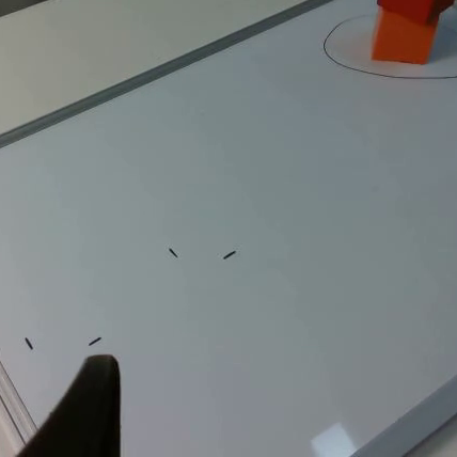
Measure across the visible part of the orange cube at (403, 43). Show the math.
True size ≈ 4.1 cm
Edge pixels: (401, 61), (407, 19)
Size in pixels = √((407 − 401)² + (61 − 19)²) = 42 px
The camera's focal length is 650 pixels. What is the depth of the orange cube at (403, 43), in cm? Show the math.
Depth = focal length × true size ÷ size in pixels = 650 × 4.1 ÷ 42 = 63.5 cm
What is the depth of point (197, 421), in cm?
40.2
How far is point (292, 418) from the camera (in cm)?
40.1
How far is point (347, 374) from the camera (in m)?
0.418
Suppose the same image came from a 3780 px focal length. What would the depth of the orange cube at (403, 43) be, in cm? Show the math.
Depth = focal length × true size ÷ size in pixels = 3780 × 4.1 ÷ 42 = 369.0 cm
